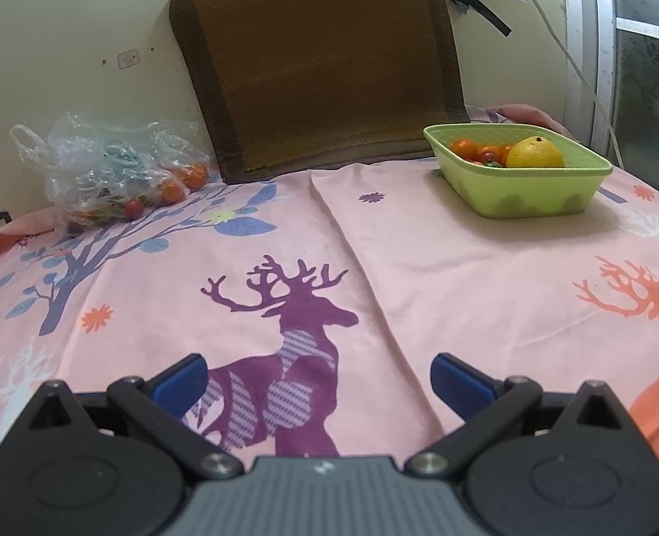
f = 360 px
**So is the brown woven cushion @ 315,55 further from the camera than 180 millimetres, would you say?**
yes

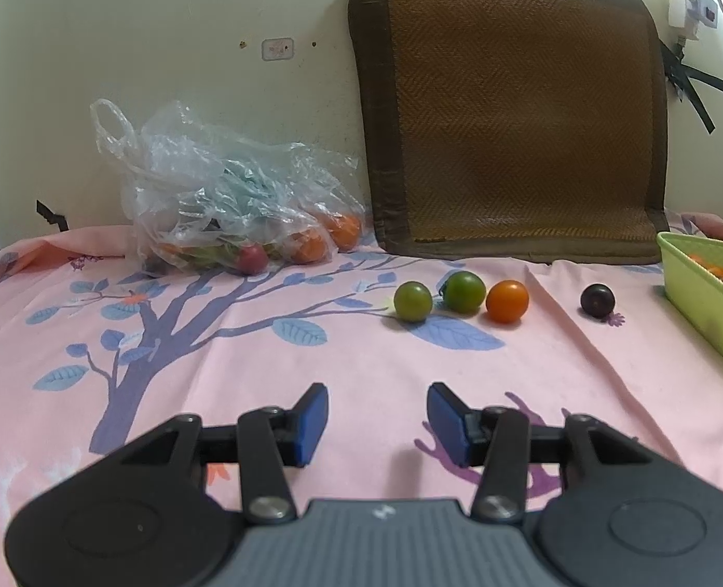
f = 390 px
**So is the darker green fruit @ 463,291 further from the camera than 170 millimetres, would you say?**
yes

